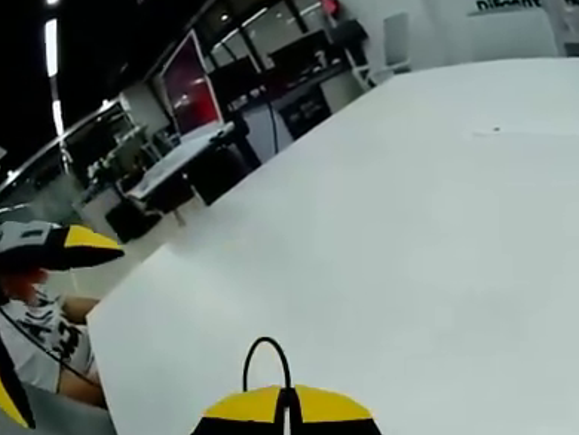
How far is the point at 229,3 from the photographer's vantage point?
128.47 inches

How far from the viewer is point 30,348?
42.8cm

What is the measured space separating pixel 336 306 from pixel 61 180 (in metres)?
5.22

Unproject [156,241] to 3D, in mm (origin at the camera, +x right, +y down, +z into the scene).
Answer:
(-1274, 220, 2825)

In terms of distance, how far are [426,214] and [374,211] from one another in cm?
6.6

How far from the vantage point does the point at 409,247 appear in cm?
27.6

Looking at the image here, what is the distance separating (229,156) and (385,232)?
7.423 ft

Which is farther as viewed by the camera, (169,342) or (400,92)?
(400,92)

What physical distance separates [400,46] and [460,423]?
237.1 cm

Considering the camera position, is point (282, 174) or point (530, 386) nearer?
point (530, 386)

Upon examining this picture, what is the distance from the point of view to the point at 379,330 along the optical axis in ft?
0.70

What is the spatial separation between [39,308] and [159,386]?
53.3 cm

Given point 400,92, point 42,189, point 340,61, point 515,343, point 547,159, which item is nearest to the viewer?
point 515,343

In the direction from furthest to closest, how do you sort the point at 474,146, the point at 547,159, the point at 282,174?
the point at 282,174 > the point at 474,146 > the point at 547,159

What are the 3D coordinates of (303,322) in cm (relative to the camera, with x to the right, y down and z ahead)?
(1.2, 8.9, 25.5)

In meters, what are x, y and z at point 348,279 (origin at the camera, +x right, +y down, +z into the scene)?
(0.053, 0.056, 0.276)

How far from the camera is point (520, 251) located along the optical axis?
20.4 centimetres

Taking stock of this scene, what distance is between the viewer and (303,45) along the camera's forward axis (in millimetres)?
2645

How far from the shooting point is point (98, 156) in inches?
119.25

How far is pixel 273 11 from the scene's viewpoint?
9.974 feet

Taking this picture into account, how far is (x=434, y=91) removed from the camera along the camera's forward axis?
68.6 centimetres

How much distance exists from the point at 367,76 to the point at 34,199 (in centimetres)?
493.0
